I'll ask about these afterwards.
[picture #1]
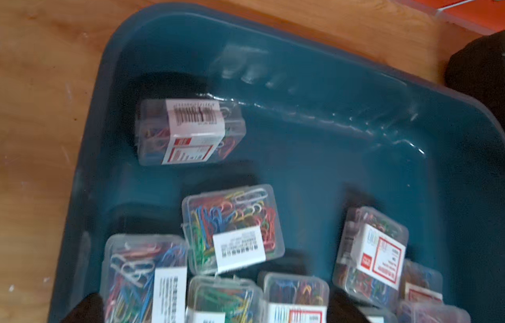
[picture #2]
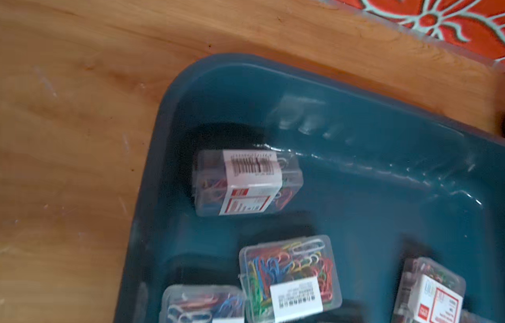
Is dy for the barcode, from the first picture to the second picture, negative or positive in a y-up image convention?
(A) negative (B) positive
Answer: (A) negative
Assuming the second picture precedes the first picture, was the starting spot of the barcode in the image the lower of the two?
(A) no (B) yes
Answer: (B) yes
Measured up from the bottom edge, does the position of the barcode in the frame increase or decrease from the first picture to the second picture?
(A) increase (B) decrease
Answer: (B) decrease
